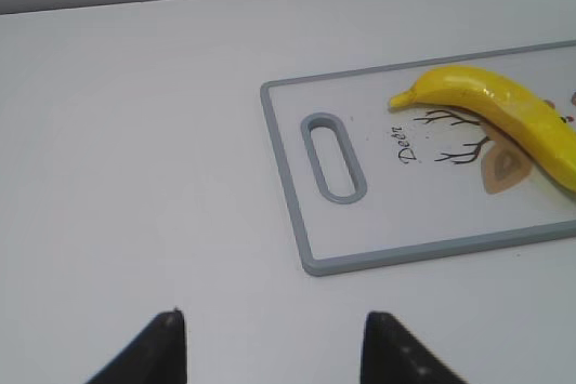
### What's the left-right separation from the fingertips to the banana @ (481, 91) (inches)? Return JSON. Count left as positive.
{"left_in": -7.3}

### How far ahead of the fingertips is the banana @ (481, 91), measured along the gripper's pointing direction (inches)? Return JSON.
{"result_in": 14.8}

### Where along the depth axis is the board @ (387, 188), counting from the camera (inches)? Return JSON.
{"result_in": 17.3}

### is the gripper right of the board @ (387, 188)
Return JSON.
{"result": false}

